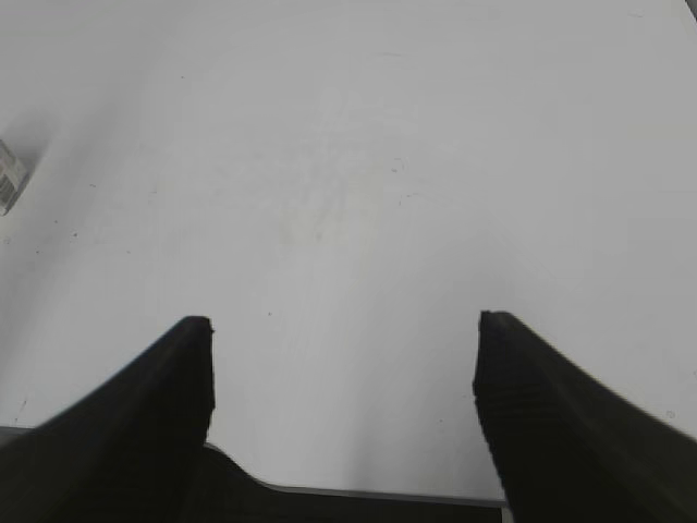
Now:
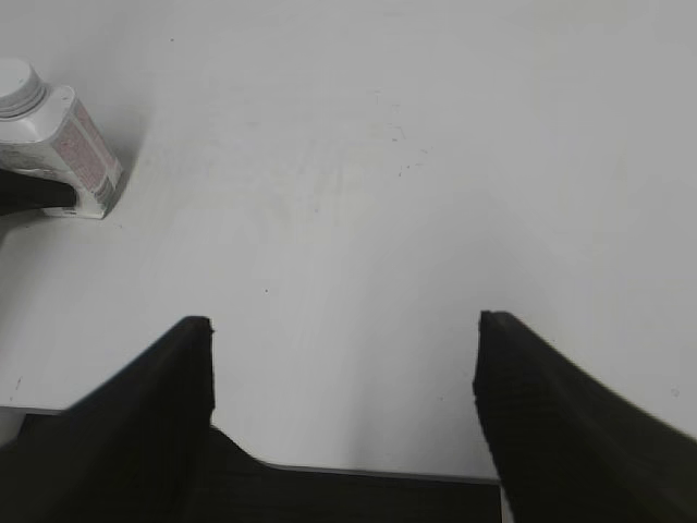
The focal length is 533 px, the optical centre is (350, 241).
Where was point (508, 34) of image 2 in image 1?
[501, 72]
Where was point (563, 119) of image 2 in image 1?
[556, 150]
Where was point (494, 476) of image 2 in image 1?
[496, 497]
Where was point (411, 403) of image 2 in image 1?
[411, 424]
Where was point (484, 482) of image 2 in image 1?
[486, 504]
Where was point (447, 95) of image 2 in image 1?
[443, 128]
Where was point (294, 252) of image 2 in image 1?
[296, 275]
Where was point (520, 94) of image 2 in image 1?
[513, 127]
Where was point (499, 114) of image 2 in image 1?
[494, 146]
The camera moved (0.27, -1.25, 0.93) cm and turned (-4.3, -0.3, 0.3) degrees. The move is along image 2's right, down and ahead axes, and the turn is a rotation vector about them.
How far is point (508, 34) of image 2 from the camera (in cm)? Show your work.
Match in image 1: (501, 72)
Lens distortion: small
Without the rotation = (501, 72) rotated by (4.3, 0.3, -0.3) degrees = (507, 26)
Shift in y = 26 - 34 = -8 px, too small to triangulate
Depth ≈ 52.9 cm
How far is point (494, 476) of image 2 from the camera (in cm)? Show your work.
Match in image 1: (496, 497)
Lens distortion: small
Without the rotation = (496, 497) rotated by (4.3, 0.3, -0.3) degrees = (495, 449)
Shift in y = 449 - 476 = -27 px
Pixels from centre = 449 - 241 = 208 px
Depth = (focal length · move down - pixels from centre · move ahead) / shift = (533 · (-1.25) - 208 · 0.93) / (-27) = (-666.25 - 193.44) / (-27) = -859.69 / (-27) = 31.8 cm
